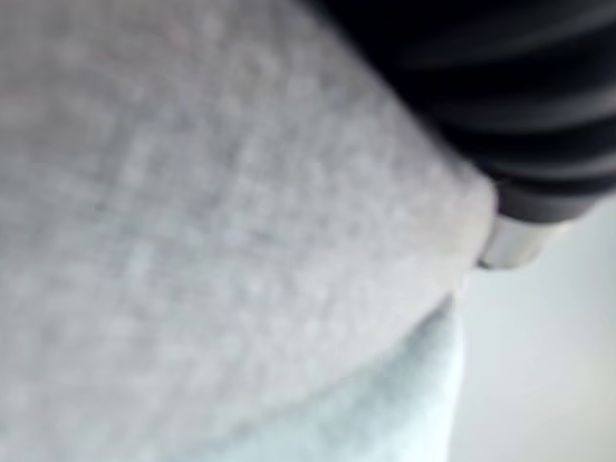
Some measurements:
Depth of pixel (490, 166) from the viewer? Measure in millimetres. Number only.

69

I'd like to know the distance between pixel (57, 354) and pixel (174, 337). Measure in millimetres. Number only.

23

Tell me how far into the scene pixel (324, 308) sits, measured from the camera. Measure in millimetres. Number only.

65

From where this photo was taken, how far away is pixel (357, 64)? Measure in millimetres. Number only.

102

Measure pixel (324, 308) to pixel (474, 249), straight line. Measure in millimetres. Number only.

53

